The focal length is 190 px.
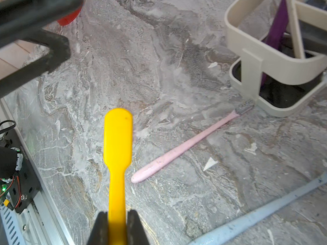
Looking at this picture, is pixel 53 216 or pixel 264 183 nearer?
pixel 264 183

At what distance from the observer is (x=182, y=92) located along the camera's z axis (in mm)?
312

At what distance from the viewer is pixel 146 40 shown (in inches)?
14.42

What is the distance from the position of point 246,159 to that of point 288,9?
14.9 centimetres

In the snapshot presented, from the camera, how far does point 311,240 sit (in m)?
0.227

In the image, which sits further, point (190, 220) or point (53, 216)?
point (53, 216)

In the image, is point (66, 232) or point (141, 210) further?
point (66, 232)

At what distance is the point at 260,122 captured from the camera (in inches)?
10.56

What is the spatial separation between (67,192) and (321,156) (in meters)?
0.354

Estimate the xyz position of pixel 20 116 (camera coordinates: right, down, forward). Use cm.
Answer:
(-37.8, -1.4, 44.4)

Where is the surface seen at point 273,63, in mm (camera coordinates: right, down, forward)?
(86, -46, 180)

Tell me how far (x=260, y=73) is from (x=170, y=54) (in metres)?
0.168

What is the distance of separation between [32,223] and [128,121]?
38.5cm

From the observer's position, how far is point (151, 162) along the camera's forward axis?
0.945 ft

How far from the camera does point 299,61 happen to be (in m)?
0.164

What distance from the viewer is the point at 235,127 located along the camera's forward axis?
27.6cm

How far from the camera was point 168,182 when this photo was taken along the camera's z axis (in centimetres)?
28.1

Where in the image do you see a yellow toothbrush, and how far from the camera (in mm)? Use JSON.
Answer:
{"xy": [117, 133], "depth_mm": 91}
